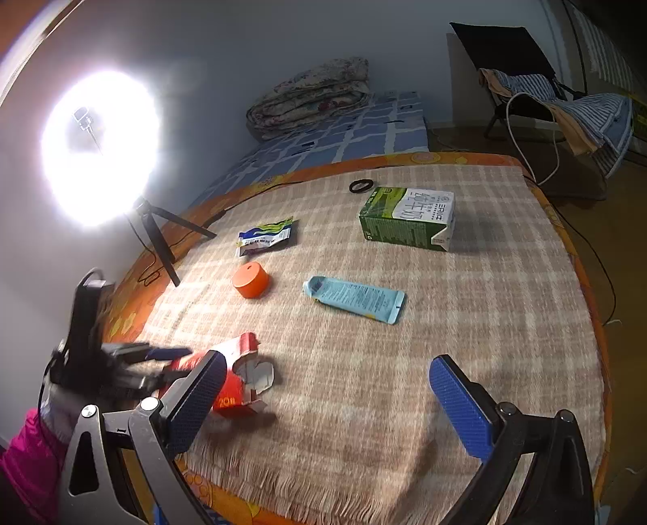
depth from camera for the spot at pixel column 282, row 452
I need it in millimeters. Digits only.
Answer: 175
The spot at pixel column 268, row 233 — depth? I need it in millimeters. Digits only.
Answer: 386
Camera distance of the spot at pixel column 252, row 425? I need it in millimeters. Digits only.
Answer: 200
